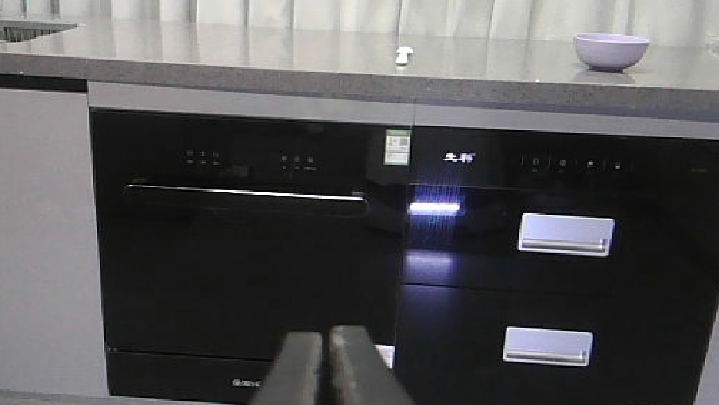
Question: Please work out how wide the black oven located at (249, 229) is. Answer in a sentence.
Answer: For the black oven located at (249, 229), the width is 0.57 m.

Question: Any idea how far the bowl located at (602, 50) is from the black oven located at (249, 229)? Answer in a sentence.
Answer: The real-world distance between the bowl located at (602, 50) and the black oven located at (249, 229) is approximately 0.72 m.

